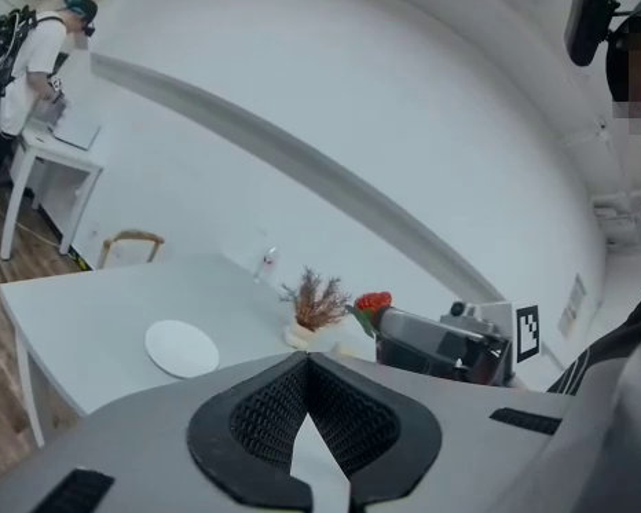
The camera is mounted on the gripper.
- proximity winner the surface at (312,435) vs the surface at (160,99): The surface at (312,435)
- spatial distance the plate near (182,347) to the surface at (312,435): 0.312 meters
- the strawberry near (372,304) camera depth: 0.174 meters
